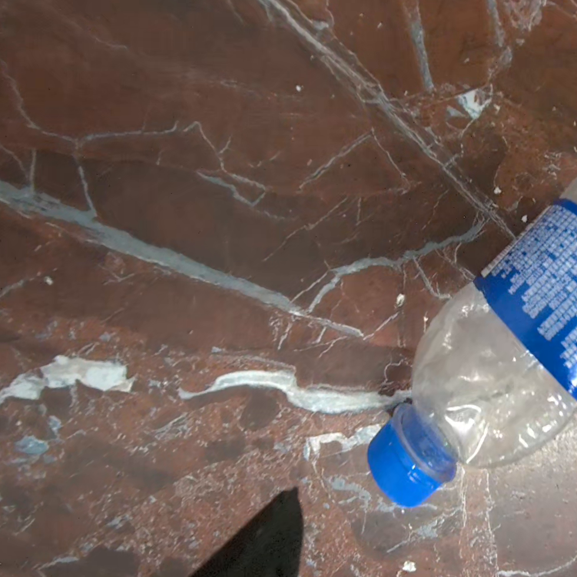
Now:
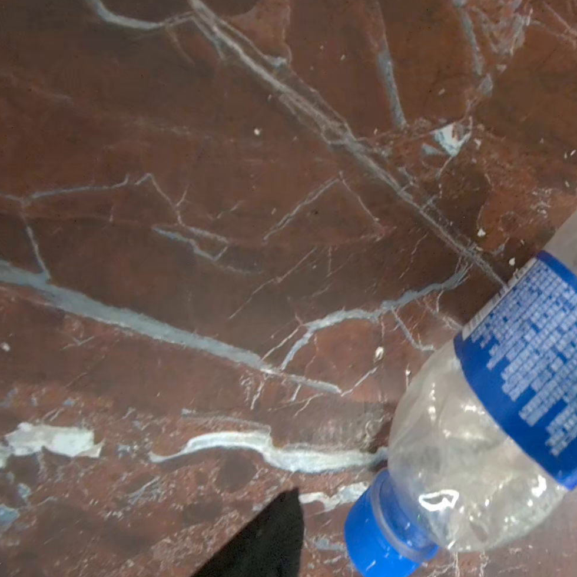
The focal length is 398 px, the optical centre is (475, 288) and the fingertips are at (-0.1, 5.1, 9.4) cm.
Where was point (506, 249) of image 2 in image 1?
[519, 206]
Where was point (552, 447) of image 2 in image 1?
[566, 360]
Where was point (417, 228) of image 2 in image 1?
[439, 184]
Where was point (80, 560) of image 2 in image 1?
[104, 494]
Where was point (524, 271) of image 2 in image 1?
[540, 216]
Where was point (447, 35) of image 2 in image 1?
[473, 10]
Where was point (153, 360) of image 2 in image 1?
[189, 298]
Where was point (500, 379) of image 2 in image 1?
[521, 301]
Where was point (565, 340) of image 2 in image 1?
out of view
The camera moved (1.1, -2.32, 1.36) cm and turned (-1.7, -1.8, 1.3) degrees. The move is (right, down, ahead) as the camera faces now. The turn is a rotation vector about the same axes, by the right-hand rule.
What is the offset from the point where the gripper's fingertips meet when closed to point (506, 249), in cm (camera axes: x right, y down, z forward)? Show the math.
Same point in image 1: (519, 206)
Lens distortion: small
With the camera's turn undone = (519, 206) rotated by (1.7, 1.8, -1.3) degrees = (530, 192)
Parallax in y = 192 - 249 = -57 px
Pixels from centre = 192 - 288 = -96 px
Depth = (focal length * move down - pixels from centre * move ahead) / parallax = (398 * (-2.32) - (-96) * 1.36) / (-57) = (-923.36 - (-130.56)) / (-57) = -792.8 / (-57) = 13.9 cm
Right of the camera = (x - centre x) * depth / focal length = (506 - 475) * 13.9 / 398 = 1.1 cm
Down from the camera = (y - centre y) * depth / focal length = (249 - 288) * 13.9 / 398 = -1.4 cm
Offset = (right, down, depth) - fingertips = (1.1, -1.4, 13.9) - (-0.1, 5.1, 9.4) = (1.2, -6.5, 4.5) cm
Would the fingertips close on that exact spot? no
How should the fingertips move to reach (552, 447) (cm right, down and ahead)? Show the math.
Same point in image 1: (566, 360)
Lens distortion: small
With the camera's turn undone = (566, 360) rotated by (1.7, 1.8, -1.3) degrees = (580, 346)
Parallax in y = 346 - 447 = -101 px
Pixels from centre = 346 - 288 = 58 px
Depth = (focal length * move down - pixels from centre * move ahead) / parallax = (398 * (-2.32) - 58 * 1.36) / (-101) = (-923.36 - 78.88) / (-101) = -1002.24 / (-101) = 9.9 cm
Right of the camera ≈ 1.9 cm
Down from the camera ≈ 3.7 cm
Offset = (right, down, depth) - fingertips = (1.9, 3.7, 9.9) - (-0.1, 5.1, 9.4) = (2.0, -1.4, 0.5) cm
Would the fingertips close on that exact spot? maybe
